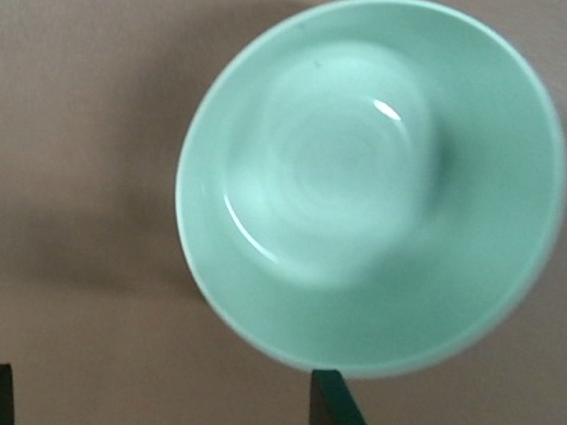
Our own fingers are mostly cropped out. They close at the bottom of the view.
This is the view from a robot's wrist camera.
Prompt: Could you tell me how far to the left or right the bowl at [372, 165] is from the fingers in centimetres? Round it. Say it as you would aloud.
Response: Right eight centimetres

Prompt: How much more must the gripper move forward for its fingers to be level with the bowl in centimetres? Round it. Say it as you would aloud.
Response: Six centimetres

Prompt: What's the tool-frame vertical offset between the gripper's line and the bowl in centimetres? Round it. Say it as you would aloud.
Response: Up seven centimetres

